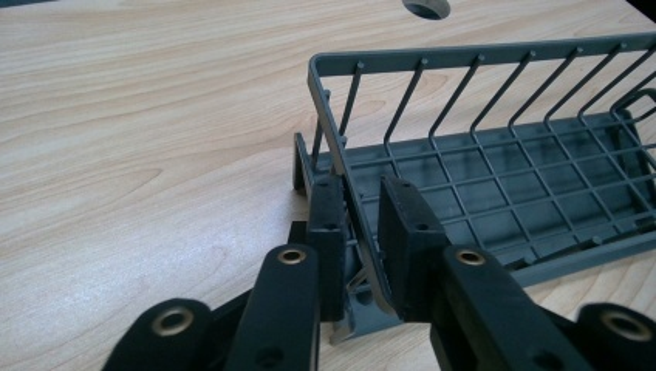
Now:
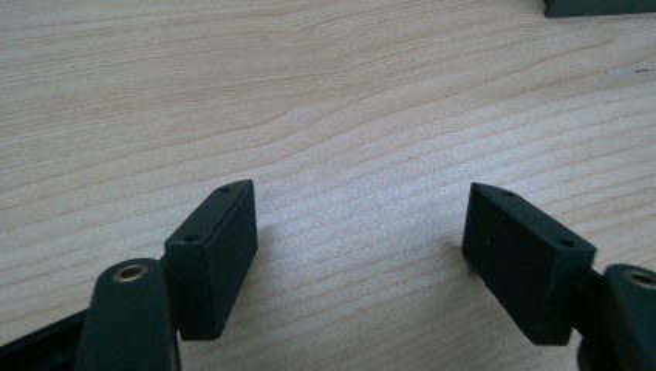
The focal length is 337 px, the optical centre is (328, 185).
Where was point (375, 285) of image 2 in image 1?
out of view
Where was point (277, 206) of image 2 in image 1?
out of view
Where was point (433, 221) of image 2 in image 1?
out of view
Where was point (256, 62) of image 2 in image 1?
out of view
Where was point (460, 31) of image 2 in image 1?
out of view
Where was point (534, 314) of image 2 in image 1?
on the gripper
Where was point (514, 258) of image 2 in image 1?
on the gripper
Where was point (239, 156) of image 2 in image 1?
out of view
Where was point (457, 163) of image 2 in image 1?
out of view
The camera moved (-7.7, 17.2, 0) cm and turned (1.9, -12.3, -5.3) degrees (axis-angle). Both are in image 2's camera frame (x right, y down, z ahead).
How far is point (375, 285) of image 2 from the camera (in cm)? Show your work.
Match in image 1: out of view, so can't triangulate
Estimated depth ~ 10.7 cm
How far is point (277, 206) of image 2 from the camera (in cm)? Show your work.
Match in image 1: out of view, so can't triangulate
Estimated depth ~ 11.9 cm
